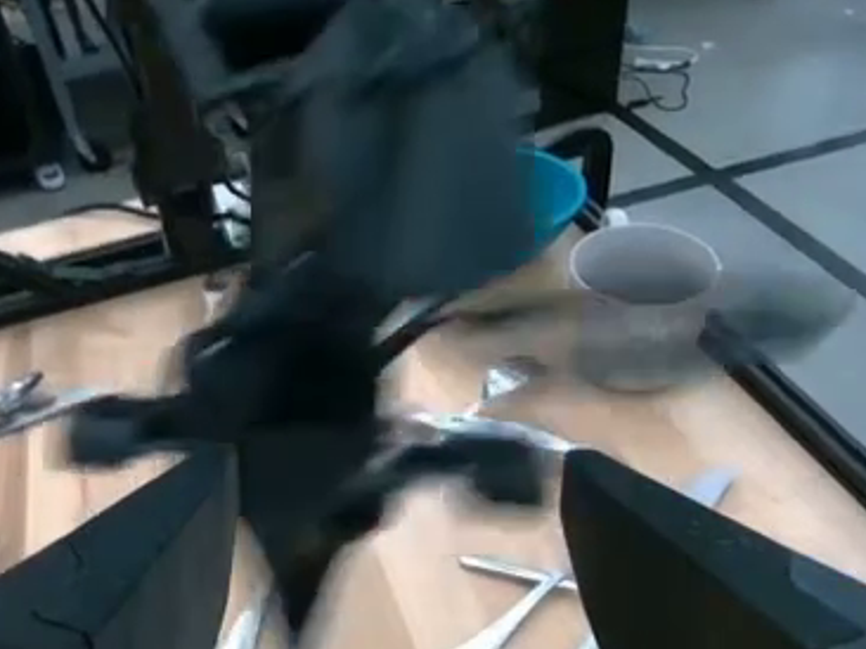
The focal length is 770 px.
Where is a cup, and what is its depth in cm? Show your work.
Location: (644, 268)
Edge pixels: (616, 388), (655, 222)
Size in pixels = √((655 - 616)² + (388 - 222)²) = 171 px
True size ≈ 13.1 cm
Depth = focal length × true size / size in pixels = 770 × 13.1 / 171 = 59.0 cm
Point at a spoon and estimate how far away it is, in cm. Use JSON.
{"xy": [8, 399], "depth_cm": 65.7}
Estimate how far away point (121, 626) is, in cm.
6.0
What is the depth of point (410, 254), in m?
0.196
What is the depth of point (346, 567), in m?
0.501
